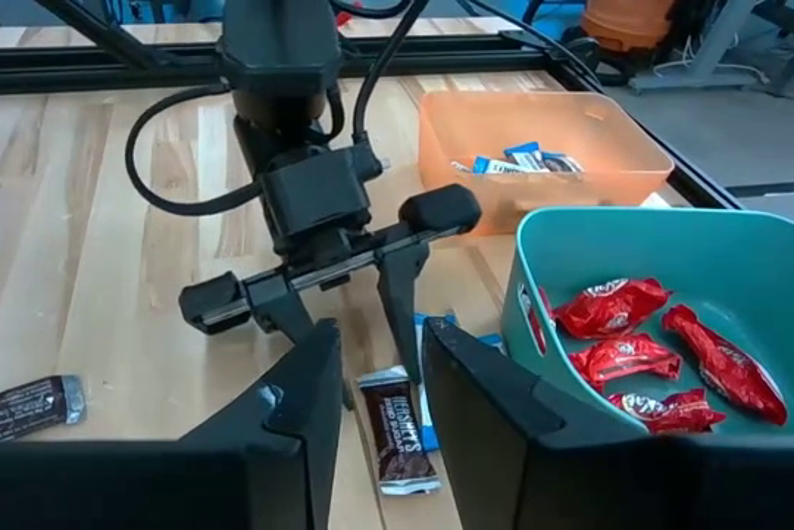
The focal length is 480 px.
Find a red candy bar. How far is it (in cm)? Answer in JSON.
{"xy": [734, 374], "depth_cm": 29.3}
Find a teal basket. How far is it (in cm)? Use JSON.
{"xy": [734, 259], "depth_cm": 32.9}
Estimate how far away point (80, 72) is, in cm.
52.2
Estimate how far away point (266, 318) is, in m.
0.28
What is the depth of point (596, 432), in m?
0.06
